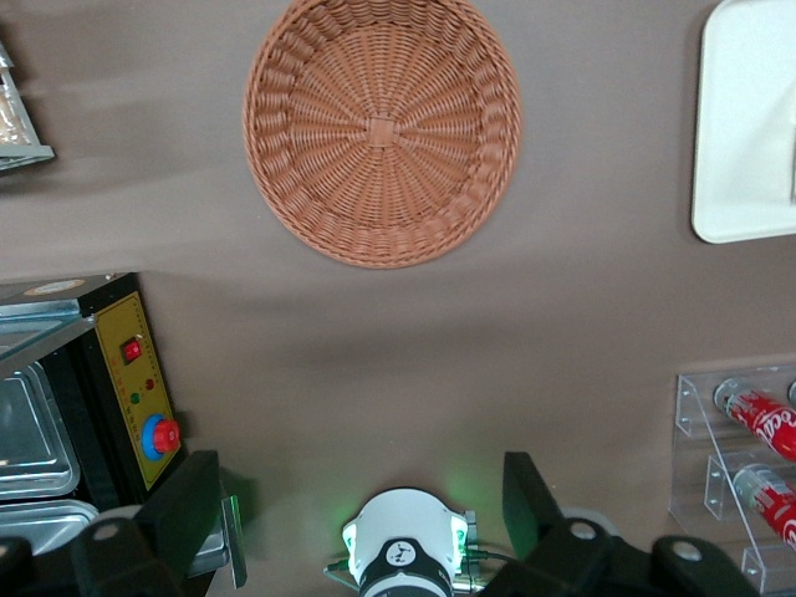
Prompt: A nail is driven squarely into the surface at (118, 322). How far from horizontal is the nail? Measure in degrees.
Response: approx. 1°

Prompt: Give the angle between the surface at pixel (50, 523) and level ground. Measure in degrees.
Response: approx. 12°

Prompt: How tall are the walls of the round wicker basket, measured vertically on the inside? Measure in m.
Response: approx. 0.043 metres

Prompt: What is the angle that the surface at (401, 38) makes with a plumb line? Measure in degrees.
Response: approx. 88°

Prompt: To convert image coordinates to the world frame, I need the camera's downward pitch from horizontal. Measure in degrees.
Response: approx. 73°

